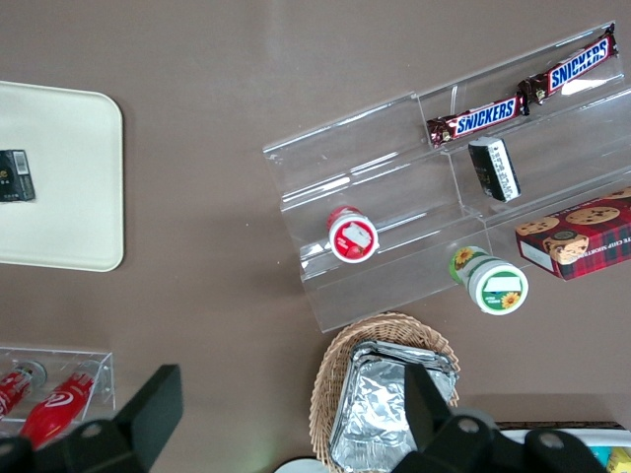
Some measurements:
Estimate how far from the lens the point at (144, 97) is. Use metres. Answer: 0.545
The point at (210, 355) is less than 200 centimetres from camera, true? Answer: yes
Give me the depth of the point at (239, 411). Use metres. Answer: 0.667
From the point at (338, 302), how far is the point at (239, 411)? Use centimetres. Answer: 31.6
